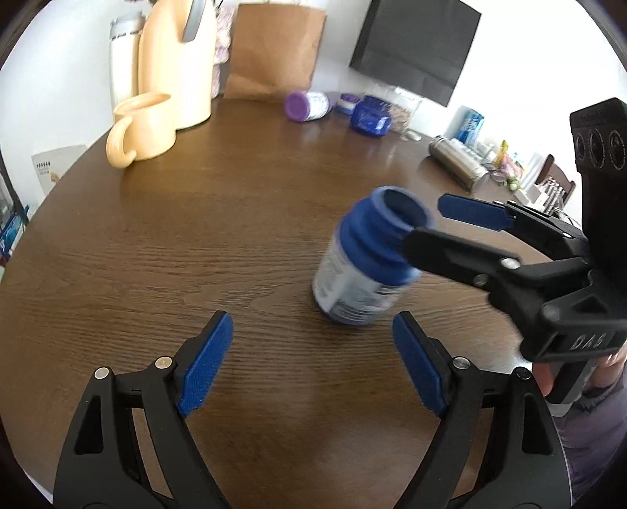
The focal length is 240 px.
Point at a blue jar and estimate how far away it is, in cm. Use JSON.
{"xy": [362, 274], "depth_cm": 13.2}
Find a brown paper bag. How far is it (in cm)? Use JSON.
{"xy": [284, 59], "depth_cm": 41.1}
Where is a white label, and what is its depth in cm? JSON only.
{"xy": [351, 297], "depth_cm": 14.7}
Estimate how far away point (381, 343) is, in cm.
17.5
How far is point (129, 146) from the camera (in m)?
0.224
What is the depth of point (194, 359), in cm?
7.3
